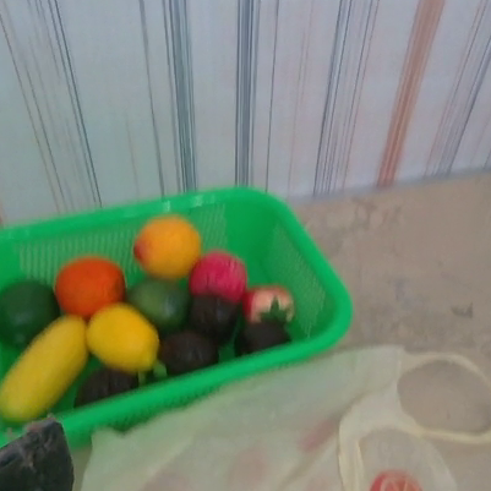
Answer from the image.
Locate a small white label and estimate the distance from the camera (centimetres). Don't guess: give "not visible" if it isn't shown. not visible
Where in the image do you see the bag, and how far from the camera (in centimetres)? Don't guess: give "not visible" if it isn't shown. (223, 476), 44 cm
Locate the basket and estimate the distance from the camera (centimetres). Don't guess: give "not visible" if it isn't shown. (327, 287), 50 cm
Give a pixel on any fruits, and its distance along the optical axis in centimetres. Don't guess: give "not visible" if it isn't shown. (137, 317), 49 cm
